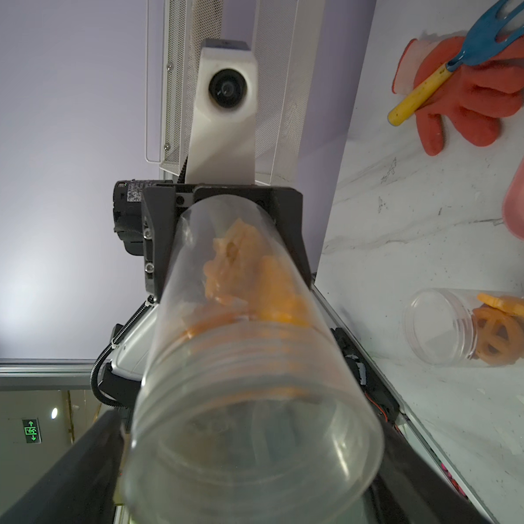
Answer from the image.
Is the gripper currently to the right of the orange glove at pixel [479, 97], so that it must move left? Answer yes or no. no
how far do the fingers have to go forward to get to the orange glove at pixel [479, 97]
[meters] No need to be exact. Still 0.31 m.
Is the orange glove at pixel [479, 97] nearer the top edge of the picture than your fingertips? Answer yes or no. Yes.
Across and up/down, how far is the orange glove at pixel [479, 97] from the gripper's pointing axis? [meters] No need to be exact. Move the gripper 0.28 m to the right and 0.09 m up.
